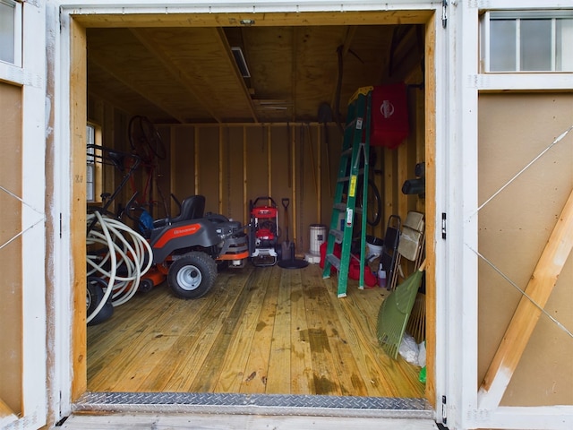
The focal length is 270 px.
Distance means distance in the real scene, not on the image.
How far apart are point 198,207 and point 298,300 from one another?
1.59 meters

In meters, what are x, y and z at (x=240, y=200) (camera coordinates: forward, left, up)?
(4.82, 0.83, 0.26)

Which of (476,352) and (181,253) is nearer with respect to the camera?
(476,352)

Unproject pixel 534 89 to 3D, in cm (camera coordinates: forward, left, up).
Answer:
(113, -105, 53)

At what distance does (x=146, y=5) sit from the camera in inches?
48.7

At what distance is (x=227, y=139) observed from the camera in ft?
15.8

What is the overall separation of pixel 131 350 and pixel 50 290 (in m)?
0.83

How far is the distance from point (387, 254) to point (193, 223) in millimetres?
2221

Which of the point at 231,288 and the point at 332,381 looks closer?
the point at 332,381

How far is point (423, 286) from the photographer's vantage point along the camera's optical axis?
2266 millimetres

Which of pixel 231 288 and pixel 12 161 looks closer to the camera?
pixel 12 161

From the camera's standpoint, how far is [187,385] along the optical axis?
148cm

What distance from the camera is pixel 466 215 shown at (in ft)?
3.73

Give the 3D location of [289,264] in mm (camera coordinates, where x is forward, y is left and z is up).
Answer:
(4094, -48, -757)

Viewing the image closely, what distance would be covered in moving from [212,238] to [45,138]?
6.08 ft

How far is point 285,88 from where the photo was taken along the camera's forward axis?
361cm

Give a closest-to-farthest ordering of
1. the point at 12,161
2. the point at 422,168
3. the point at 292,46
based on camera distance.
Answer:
the point at 12,161, the point at 422,168, the point at 292,46

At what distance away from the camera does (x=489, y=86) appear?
1132 millimetres

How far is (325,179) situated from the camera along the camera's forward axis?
15.7ft

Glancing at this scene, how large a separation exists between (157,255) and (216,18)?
2380 millimetres

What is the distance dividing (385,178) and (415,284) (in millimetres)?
1919

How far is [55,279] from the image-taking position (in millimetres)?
1221

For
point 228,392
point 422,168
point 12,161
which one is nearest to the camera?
point 12,161
